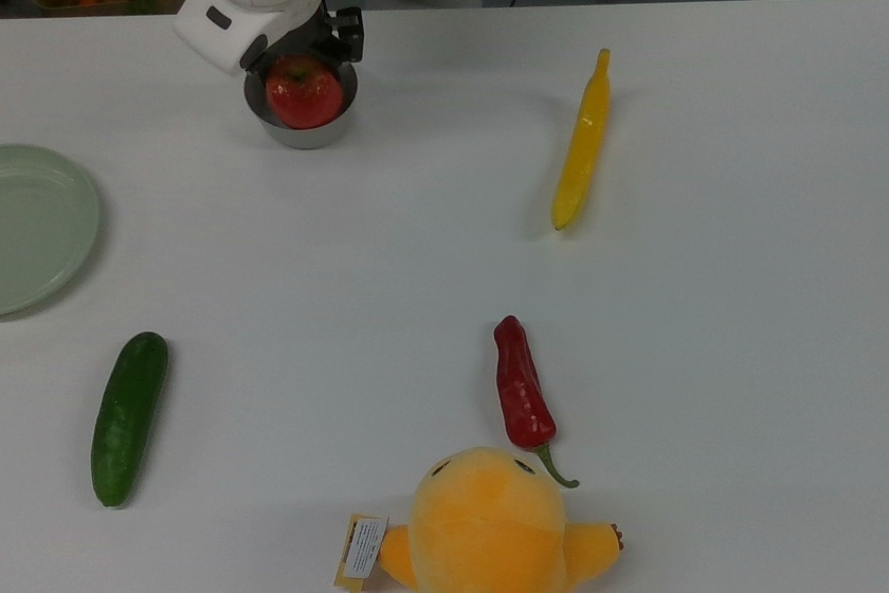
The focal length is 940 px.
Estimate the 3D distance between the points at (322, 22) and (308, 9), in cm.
6.9
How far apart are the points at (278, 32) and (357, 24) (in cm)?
11.8
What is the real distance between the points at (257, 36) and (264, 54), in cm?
12.8
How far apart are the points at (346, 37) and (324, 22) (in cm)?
3.4
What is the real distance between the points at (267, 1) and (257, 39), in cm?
3.5
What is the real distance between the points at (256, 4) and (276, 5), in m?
0.01
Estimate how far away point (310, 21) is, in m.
0.81
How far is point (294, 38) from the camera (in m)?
0.82
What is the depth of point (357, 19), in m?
0.88
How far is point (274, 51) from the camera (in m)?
0.84
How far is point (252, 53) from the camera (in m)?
0.77
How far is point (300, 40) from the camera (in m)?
0.83
